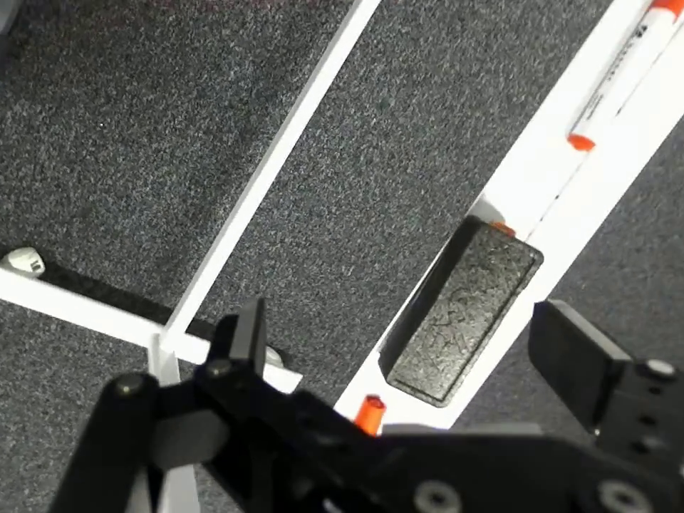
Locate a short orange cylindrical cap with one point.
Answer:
(370, 415)

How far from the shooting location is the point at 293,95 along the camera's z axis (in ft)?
3.44

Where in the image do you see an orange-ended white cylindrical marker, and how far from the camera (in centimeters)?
(625, 79), 34.0 centimeters

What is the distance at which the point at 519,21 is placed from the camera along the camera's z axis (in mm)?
1191

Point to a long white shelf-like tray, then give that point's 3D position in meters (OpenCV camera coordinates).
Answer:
[586,199], at (0.175, -0.042, 0.370)

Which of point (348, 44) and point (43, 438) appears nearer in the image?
point (348, 44)

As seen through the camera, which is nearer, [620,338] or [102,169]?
[102,169]

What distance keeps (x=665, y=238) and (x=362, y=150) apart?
3.847 ft

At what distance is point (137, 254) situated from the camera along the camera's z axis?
3.412 feet

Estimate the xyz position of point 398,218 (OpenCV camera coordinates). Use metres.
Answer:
(0.143, -0.098, 1.271)

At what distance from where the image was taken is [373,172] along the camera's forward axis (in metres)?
1.19

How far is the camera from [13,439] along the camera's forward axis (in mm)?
1088

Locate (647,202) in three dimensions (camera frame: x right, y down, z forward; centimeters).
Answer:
(94.5, -16.8, 160.8)

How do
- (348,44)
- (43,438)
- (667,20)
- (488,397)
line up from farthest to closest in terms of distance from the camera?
(488,397)
(43,438)
(348,44)
(667,20)

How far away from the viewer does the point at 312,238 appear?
1196mm

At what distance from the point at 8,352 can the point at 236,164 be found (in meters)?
0.65

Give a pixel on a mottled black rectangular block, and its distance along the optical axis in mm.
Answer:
[461,317], 328 mm

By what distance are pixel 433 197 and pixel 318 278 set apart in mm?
365

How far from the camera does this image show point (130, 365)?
113.4cm

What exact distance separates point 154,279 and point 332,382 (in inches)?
23.36

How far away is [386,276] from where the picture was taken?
132.6 cm
